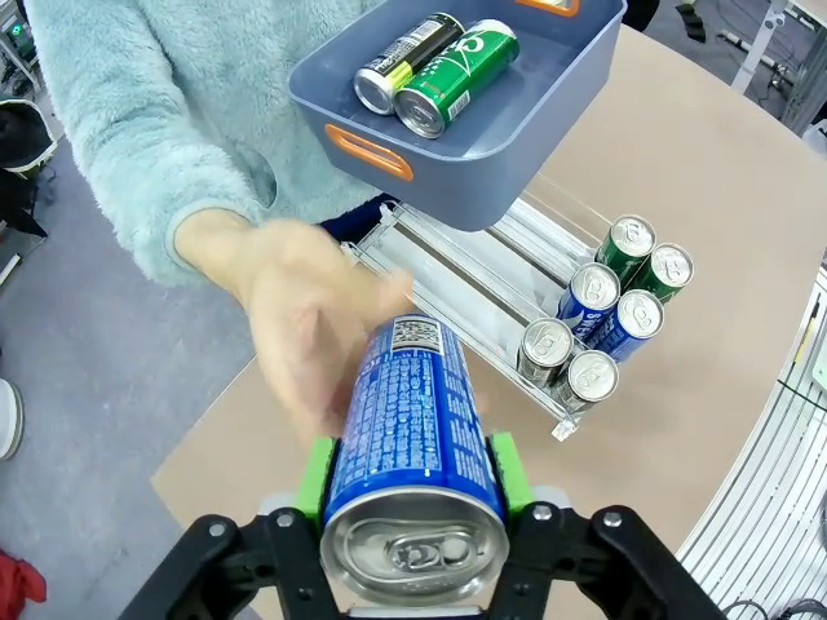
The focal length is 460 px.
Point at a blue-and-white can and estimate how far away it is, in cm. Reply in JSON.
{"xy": [589, 297], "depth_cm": 44.7}
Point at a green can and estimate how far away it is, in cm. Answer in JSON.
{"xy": [627, 246], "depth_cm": 45.8}
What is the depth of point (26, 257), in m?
1.898
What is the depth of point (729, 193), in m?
0.619
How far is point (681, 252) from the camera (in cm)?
45.1
